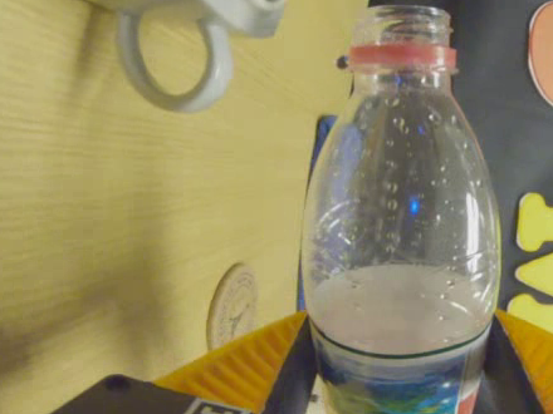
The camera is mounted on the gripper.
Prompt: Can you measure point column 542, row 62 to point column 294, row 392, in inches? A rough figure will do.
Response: 33 in

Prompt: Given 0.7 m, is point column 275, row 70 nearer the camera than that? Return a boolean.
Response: true

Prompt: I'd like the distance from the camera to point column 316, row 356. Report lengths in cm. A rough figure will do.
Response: 13 cm

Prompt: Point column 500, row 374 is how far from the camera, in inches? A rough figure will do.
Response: 4 in

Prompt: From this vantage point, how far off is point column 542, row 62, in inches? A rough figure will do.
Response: 25 in

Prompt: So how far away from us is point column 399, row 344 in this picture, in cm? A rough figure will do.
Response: 10 cm

